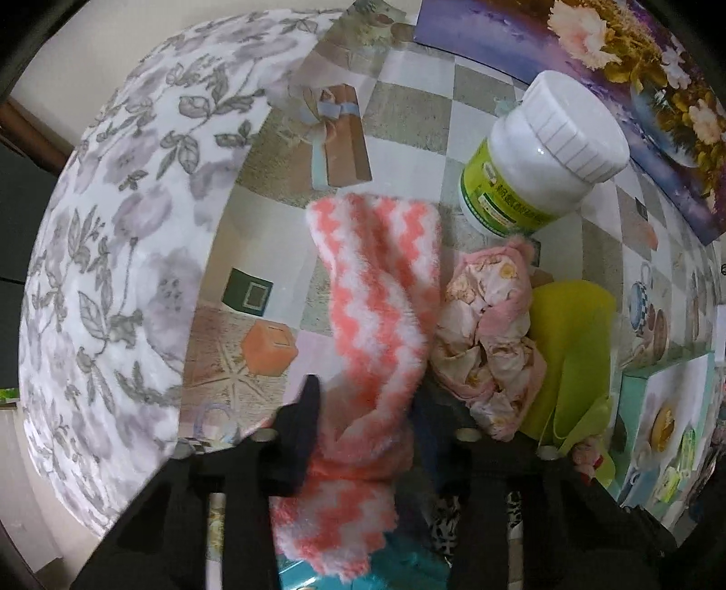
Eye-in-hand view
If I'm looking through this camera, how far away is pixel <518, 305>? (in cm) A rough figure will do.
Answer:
12 cm.
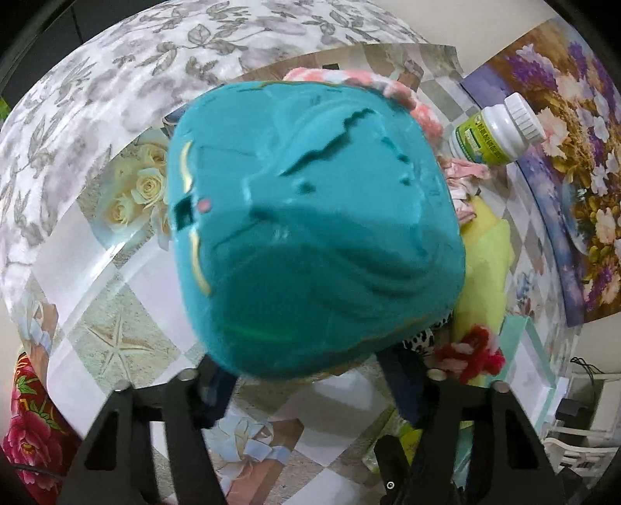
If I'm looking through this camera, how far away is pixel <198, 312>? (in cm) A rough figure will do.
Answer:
4 cm.
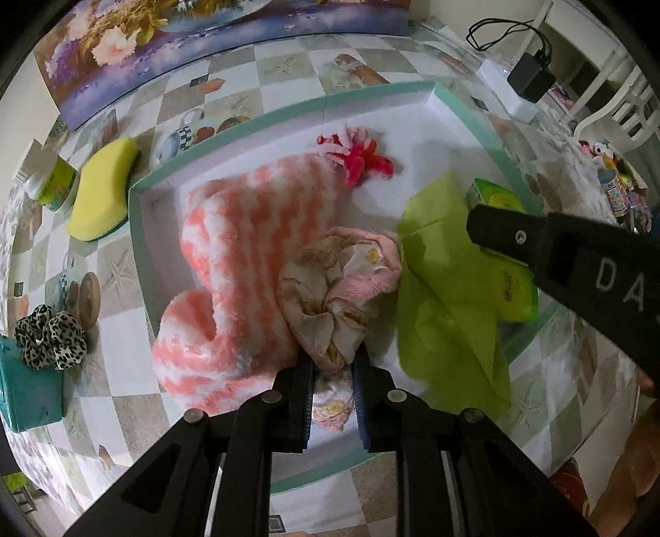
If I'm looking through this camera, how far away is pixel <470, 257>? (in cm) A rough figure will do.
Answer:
14 cm.
